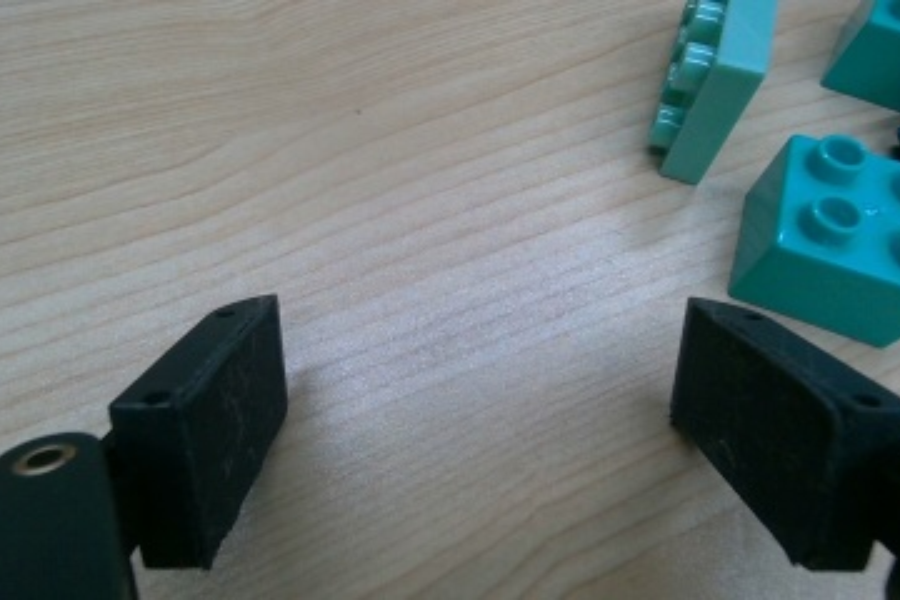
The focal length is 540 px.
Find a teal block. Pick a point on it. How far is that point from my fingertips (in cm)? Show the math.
Where the fingertips would meet: pixel (474, 336), depth ~ 11.4 cm
Teal block: pixel (846, 263), depth ~ 9.7 cm
Ahead = object depth - fingertip depth = 9.7 - 11.4 = -1.7 cm
Right of the fingertips ~ 6.6 cm
Down from the fingertips ~ -1.4 cm
Straight-line distance = sqrt(ahead**2 + right**2 + down**2) = sqrt((-1.7)**2 + 6.6**2 + (-1.4)**2) = 7.0 cm
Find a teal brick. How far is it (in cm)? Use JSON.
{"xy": [893, 63], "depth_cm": 13.6}
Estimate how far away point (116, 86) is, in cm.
14.6
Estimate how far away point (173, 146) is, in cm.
13.6
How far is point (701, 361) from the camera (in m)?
0.08
